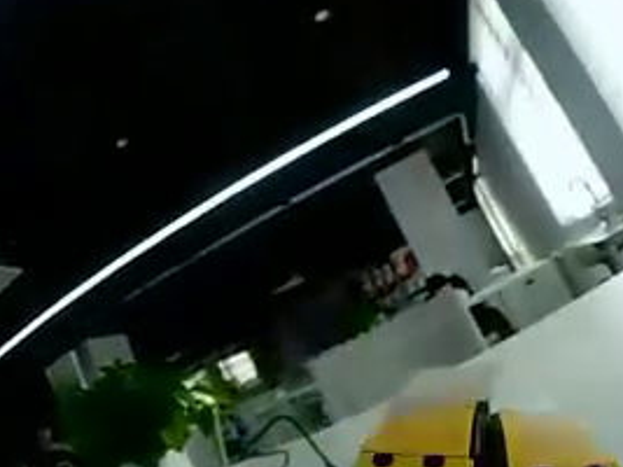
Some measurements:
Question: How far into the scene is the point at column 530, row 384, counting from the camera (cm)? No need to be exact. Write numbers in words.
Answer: fifty-eight centimetres

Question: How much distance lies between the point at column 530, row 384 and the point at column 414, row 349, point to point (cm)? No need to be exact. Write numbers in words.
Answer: sixty-one centimetres

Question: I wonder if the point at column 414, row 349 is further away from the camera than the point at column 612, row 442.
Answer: yep

